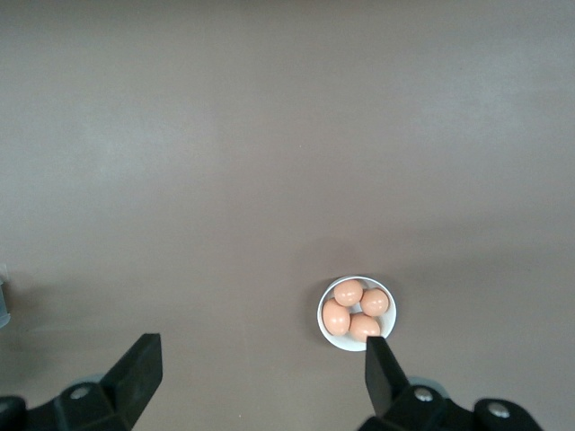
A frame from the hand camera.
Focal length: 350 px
How far is the brown egg @ (348, 292) from where the fingertips are?
Answer:
~36 cm.
How deep is the bowl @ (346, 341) relative to the fingertips, in the gripper's pointing direction?
Answer:
~35 cm.
Is the bowl on the left or right of the gripper as seen in the photo?
Answer:
Right.
